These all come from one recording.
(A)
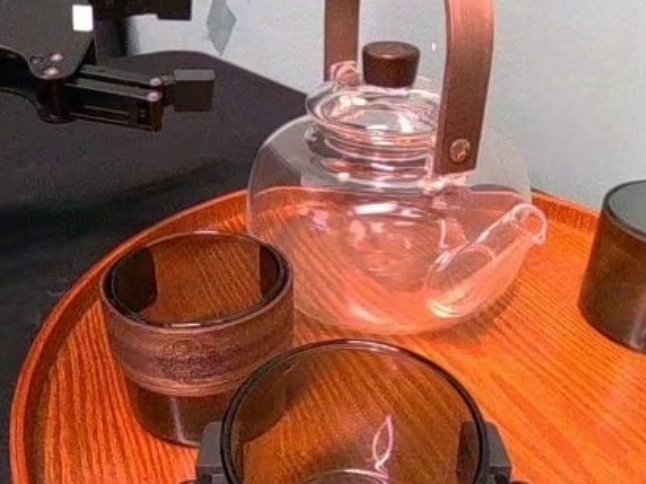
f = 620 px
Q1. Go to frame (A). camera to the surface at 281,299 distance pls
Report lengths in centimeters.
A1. Close to 22.1 cm.

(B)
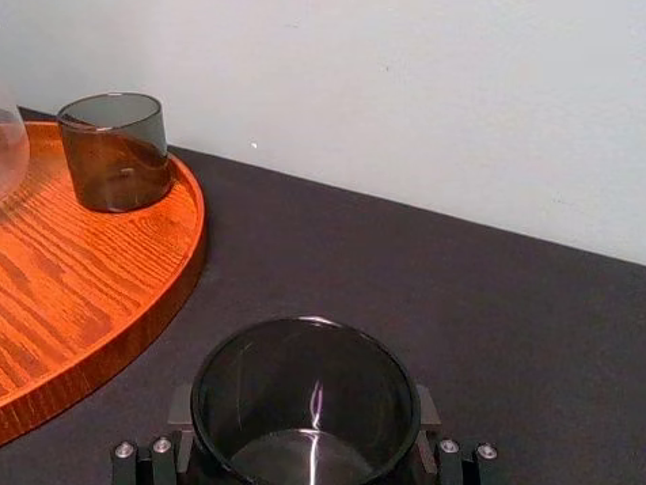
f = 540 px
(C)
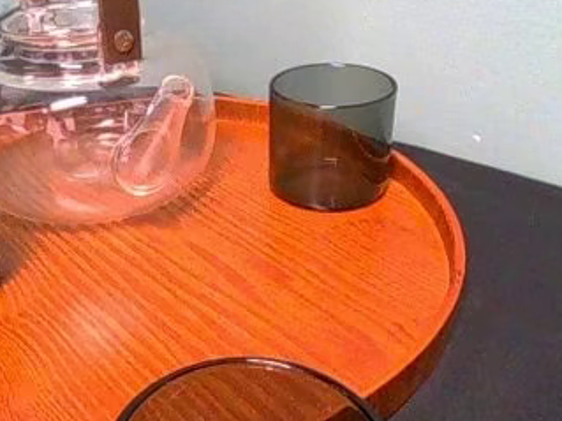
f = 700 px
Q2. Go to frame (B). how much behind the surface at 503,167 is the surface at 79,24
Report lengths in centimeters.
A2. The surface at 79,24 is 10.5 cm farther back.

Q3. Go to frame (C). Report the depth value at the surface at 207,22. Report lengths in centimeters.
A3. 54.5 cm, roughly.

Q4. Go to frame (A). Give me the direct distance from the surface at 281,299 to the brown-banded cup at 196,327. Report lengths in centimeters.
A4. It comes to 3.3 cm.

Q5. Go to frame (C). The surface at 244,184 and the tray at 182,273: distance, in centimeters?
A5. It comes to 9.5 cm.

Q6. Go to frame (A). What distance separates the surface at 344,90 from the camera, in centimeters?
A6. About 30.2 cm from the camera.

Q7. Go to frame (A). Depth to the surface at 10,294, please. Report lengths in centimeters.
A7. About 33.3 cm.

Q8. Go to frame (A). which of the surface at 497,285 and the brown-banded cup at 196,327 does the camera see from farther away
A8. The more distant is the surface at 497,285.

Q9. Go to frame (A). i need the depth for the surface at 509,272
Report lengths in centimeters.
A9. Roughly 28.5 cm.

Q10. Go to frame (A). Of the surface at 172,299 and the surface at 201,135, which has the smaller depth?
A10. It's the surface at 172,299.

